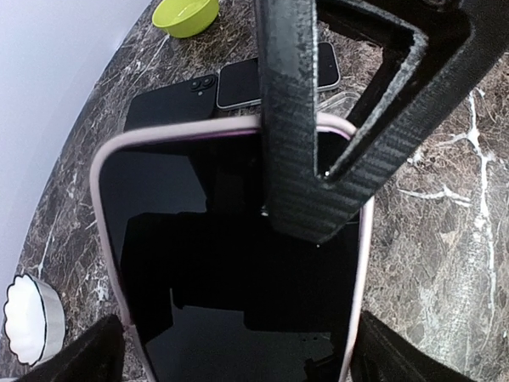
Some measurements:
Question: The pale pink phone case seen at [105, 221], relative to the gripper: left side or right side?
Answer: Left

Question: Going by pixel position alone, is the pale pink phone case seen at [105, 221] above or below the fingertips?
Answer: Above

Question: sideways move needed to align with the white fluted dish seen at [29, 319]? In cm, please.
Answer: 31.2 cm left

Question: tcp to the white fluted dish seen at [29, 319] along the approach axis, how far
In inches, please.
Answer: ~6.2 in

